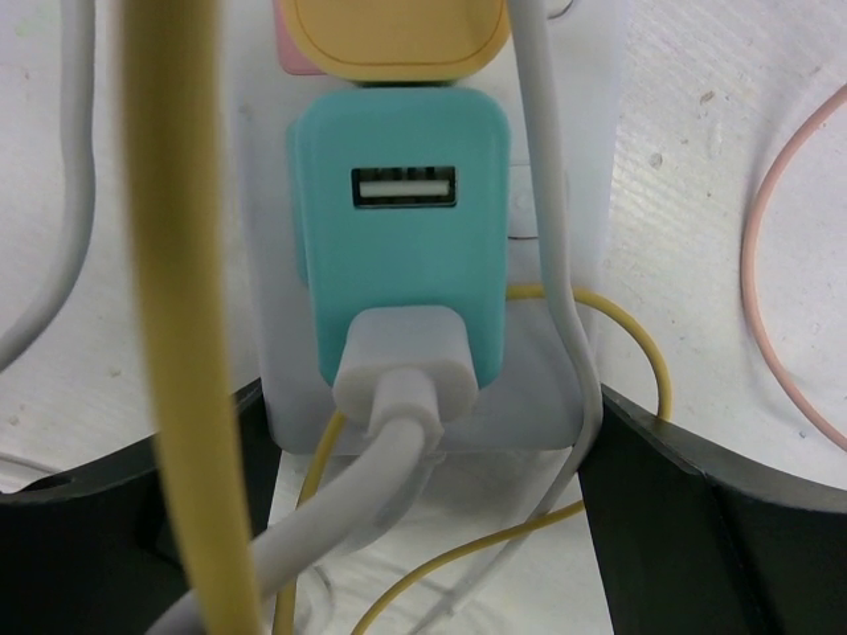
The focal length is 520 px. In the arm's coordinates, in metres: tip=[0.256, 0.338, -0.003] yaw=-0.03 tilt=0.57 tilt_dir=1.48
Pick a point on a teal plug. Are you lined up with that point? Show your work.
Teal plug: pixel (399, 252)
Spot straight below the gripper: (429, 388)
Error right in the picture ≈ -0.006 m
Error up in the picture ≈ 0.046 m
Picture right, in the arm's axes = (cos(yaw), sin(yaw)) = (cos(-0.03), sin(-0.03)) = (1.000, -0.030)
Picture up, in the arm's axes = (-sin(yaw), cos(yaw)) = (0.030, 1.000)
Move = error right × picture right + error up × picture up = -0.006 × (1.000, -0.030) + 0.046 × (0.030, 1.000) = (-0.005, 0.046) m
Target = tip + move = (0.256, 0.338) + (-0.005, 0.046) = (0.251, 0.384) m
Distance to move = √((-0.005)² + 0.046²) = 0.046 m
Lined up (within 0.02 m)? 0.046 ≥ 0.02, so no
